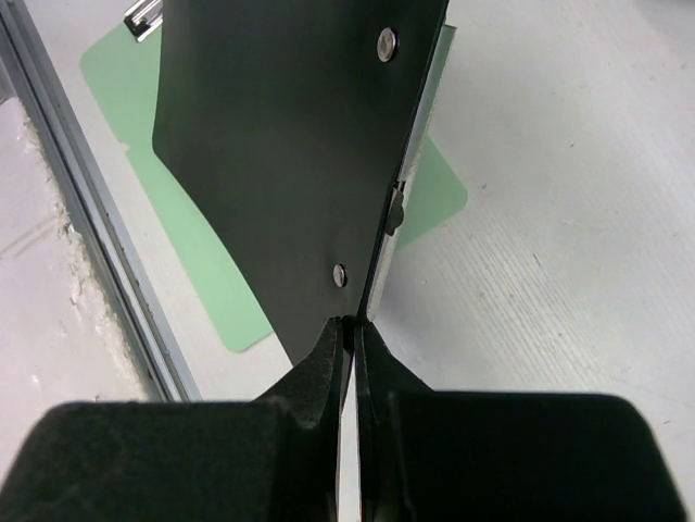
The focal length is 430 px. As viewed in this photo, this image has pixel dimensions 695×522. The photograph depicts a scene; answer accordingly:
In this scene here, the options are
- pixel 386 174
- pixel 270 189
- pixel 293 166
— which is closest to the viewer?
pixel 386 174

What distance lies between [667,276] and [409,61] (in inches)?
10.04

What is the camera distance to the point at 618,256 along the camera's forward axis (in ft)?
0.92

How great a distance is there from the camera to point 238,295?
0.34 meters

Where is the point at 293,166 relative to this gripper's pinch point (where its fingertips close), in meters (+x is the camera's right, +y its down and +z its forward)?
(-0.022, -0.063, 0.024)

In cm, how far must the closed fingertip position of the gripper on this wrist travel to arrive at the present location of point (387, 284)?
16.4

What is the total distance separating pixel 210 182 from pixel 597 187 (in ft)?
0.84

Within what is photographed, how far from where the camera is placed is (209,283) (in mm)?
341

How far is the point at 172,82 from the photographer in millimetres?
296

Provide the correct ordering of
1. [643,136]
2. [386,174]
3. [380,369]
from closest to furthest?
[380,369] < [386,174] < [643,136]

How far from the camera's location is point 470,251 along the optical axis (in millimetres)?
299

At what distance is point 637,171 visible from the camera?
0.919 ft

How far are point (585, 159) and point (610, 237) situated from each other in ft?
0.18

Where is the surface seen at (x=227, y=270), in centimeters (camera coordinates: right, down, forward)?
(-9.9, 0.5, 33.8)

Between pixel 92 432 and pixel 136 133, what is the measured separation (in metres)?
0.39

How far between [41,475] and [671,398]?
0.33 meters

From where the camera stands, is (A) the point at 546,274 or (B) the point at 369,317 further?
(A) the point at 546,274

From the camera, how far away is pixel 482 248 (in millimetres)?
298

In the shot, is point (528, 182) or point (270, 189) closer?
point (270, 189)

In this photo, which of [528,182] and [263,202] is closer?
[263,202]

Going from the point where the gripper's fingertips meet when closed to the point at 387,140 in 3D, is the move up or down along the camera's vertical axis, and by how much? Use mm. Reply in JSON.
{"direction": "up", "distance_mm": 58}

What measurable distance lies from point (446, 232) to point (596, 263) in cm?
10.0

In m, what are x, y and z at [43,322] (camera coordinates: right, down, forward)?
(-0.270, 0.051, 0.369)

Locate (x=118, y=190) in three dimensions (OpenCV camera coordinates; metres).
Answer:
(-0.203, -0.063, 0.368)

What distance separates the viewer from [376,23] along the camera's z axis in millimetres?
121

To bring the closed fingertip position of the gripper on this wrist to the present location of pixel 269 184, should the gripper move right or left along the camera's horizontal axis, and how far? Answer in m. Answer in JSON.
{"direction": "left", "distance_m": 0.036}

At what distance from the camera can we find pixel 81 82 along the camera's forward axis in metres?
0.38
